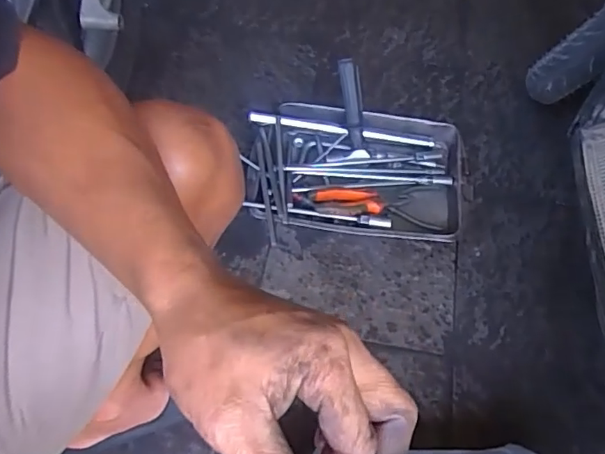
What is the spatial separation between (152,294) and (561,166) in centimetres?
82.4

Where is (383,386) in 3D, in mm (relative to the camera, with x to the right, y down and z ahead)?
(41, 77, 257)

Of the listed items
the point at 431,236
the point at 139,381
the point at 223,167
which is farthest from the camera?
the point at 431,236

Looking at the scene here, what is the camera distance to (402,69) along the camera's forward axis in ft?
3.272

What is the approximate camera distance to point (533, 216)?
0.845 metres

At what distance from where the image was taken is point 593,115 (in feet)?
1.995

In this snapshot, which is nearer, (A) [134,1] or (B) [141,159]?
(B) [141,159]

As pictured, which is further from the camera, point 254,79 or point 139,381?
point 254,79

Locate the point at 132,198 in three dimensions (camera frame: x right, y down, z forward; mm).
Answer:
(-93, -17, 293)

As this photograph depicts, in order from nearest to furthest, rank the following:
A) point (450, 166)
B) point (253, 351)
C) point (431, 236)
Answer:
point (253, 351) → point (431, 236) → point (450, 166)

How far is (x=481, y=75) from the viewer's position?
0.989 m

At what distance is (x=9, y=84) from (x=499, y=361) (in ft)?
2.216

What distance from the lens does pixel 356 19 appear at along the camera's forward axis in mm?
1073

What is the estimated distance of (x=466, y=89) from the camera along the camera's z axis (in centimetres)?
97.0

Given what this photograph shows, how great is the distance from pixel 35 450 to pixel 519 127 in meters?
0.856

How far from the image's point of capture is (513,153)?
900 millimetres

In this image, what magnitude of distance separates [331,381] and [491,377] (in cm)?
57.2

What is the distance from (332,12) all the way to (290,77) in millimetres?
213

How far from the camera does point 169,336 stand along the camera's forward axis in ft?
0.836

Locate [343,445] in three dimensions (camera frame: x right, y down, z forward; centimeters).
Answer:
(1.9, 9.3, 23.0)

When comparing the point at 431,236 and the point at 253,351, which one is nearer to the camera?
the point at 253,351

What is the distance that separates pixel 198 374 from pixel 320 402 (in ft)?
0.184

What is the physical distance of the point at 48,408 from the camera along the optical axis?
0.473 meters
